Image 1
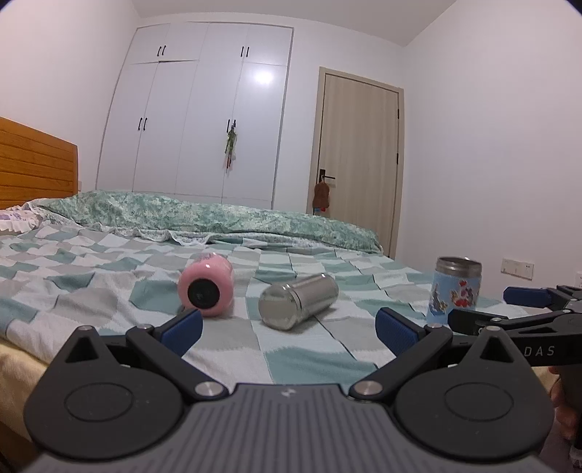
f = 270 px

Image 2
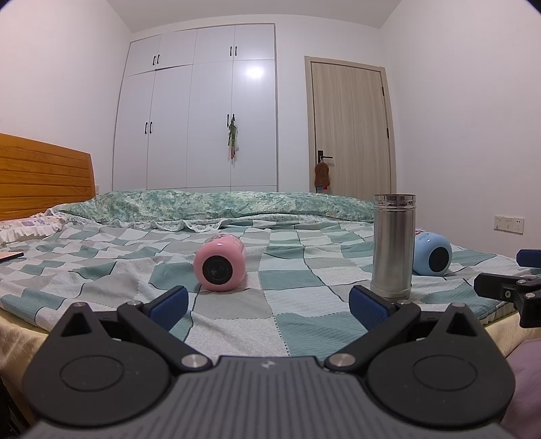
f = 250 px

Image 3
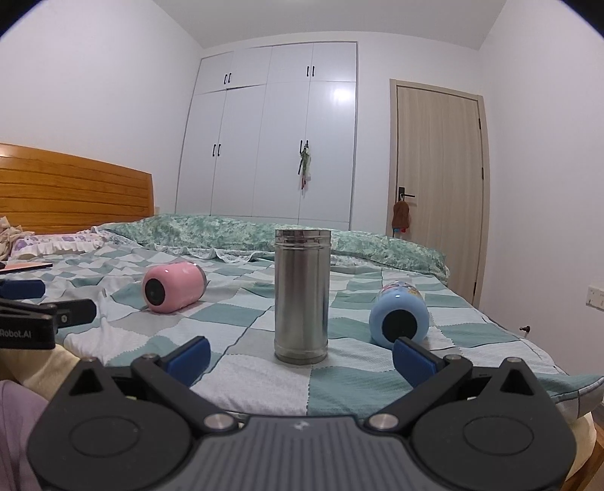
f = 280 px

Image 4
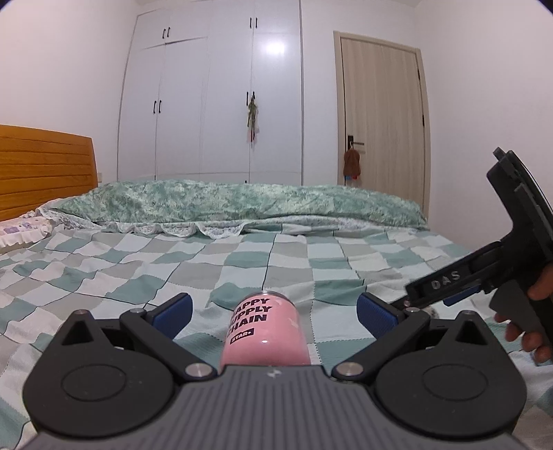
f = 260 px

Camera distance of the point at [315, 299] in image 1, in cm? 38.4
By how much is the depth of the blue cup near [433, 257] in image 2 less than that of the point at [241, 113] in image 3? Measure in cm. 195.1
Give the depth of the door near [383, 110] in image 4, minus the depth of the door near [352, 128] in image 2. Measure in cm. -31.0
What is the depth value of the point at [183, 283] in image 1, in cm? 34.9
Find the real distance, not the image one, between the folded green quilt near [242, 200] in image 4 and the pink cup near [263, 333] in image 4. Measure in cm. 82.4
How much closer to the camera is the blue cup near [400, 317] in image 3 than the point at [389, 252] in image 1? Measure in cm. 216.5
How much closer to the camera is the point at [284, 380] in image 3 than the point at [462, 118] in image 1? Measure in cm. 134.9
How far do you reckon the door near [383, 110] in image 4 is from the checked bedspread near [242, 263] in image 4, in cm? 205.1
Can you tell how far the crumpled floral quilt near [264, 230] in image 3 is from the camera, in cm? 126.1
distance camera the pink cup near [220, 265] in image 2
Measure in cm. 36.2
